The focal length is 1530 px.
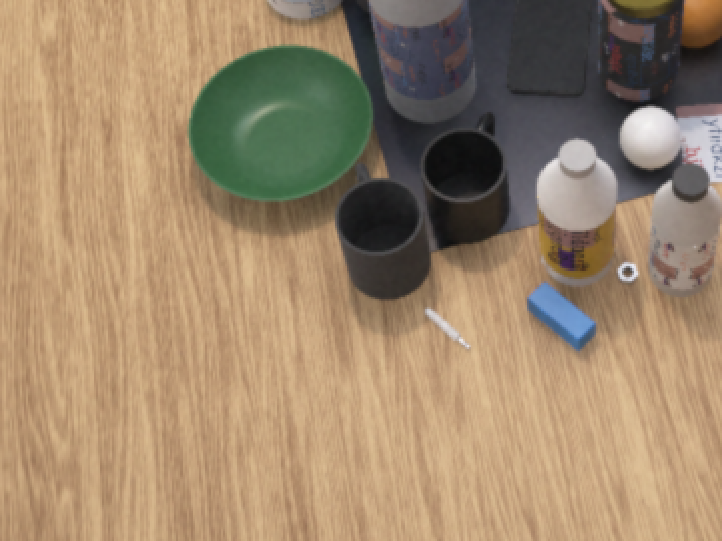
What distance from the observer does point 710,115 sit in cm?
142.2

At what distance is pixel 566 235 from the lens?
4.204ft

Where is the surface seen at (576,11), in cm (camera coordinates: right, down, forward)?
(21.2, -25.6, 148.6)

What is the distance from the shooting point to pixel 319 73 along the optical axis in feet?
4.828

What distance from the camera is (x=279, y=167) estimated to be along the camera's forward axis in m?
1.452

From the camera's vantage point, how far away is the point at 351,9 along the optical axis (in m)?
1.530

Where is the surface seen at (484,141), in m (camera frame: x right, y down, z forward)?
(0.110, -0.115, 1.362)

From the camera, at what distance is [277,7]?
1523mm

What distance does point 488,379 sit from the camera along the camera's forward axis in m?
1.331

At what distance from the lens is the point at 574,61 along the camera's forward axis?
1.459 metres

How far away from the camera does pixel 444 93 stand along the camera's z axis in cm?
141.6

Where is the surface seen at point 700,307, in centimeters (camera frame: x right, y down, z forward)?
(29.9, 3.4, 133.6)
